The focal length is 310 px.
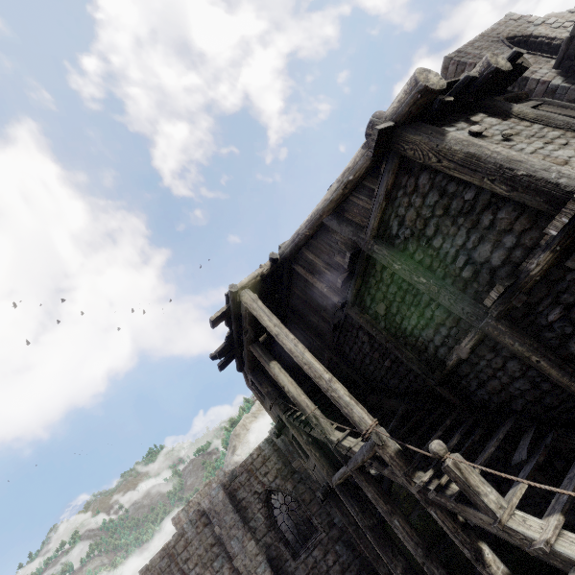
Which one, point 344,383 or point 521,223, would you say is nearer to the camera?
point 521,223

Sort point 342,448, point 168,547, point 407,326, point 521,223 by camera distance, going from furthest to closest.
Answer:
point 168,547 → point 342,448 → point 407,326 → point 521,223

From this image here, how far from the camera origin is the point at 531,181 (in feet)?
13.5

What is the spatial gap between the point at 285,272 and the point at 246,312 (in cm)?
220

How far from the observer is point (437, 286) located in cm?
608

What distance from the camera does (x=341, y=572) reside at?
1381 cm

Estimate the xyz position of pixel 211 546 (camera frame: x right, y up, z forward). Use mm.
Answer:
(-3853, -13188, 15563)

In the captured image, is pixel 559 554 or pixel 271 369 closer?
pixel 559 554

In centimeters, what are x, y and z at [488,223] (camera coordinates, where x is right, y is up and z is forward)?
(322, 103, 497)

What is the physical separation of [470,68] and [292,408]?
1797 cm

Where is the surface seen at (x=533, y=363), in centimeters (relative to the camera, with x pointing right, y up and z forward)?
(412, -127, 521)

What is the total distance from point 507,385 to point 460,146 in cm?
453

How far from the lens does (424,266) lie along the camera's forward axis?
20.6 feet

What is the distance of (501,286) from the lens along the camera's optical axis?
4.74 metres

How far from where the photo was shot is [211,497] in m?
16.2

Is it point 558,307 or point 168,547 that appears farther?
point 168,547

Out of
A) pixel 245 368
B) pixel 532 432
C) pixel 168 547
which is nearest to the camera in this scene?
pixel 532 432

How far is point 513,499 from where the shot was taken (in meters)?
4.67

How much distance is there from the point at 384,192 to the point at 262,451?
1556 cm

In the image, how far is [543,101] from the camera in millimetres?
7336

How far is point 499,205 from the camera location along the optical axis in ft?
15.5

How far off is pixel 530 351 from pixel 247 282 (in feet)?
22.9

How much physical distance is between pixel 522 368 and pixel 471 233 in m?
2.61
